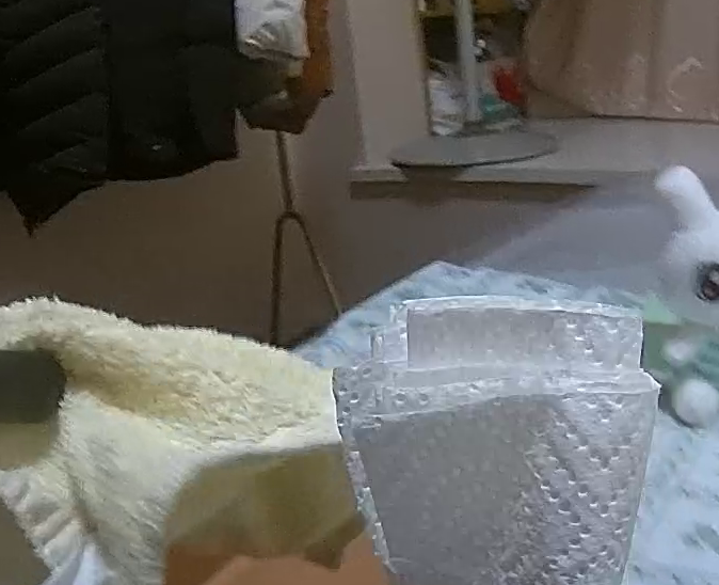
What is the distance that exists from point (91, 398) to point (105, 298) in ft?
4.760

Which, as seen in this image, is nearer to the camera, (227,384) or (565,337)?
(565,337)

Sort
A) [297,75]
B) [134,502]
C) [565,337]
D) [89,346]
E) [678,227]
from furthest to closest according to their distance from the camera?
1. [297,75]
2. [678,227]
3. [89,346]
4. [134,502]
5. [565,337]

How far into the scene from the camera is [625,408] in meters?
0.104

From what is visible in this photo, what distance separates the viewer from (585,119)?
224.3cm

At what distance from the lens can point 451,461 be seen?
112mm

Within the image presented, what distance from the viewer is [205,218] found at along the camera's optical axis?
1.690 meters

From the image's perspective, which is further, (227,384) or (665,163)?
(665,163)

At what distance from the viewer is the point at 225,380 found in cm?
19.8

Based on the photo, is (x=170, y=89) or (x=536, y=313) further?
(x=170, y=89)

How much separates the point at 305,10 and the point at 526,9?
1273mm

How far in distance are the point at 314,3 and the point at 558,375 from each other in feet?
4.055

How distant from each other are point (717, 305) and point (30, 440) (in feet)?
1.509

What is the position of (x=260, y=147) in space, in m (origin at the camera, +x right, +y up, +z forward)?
(-0.219, 0.321, 1.733)

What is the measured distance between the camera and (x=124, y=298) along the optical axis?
1604 millimetres

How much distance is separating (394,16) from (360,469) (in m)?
1.919

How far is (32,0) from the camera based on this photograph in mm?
949

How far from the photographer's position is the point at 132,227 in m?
1.585

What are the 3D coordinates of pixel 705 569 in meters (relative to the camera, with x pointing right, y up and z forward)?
(0.188, -0.147, 0.386)

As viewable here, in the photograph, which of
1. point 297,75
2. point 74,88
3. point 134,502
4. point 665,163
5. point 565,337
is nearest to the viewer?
point 565,337

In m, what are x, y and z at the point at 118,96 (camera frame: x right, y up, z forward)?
(-0.311, 0.261, 0.982)

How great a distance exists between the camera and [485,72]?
2167 mm

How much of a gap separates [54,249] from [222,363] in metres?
1.403
